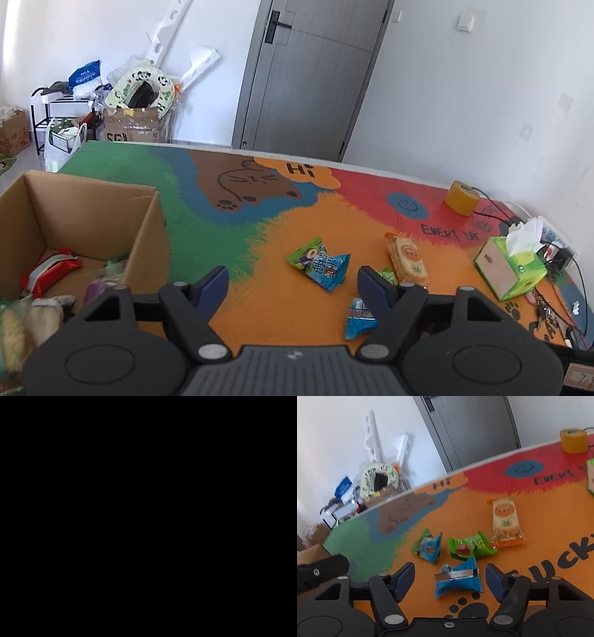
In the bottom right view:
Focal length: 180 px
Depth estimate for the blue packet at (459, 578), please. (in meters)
approximately 0.204 m

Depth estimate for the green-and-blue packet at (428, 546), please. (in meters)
approximately 0.277 m

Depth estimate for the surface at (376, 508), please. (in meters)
approximately 0.545 m

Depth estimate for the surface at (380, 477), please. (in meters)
approximately 1.659 m

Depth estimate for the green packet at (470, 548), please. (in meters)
approximately 0.236 m

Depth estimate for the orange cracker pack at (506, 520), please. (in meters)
approximately 0.252 m

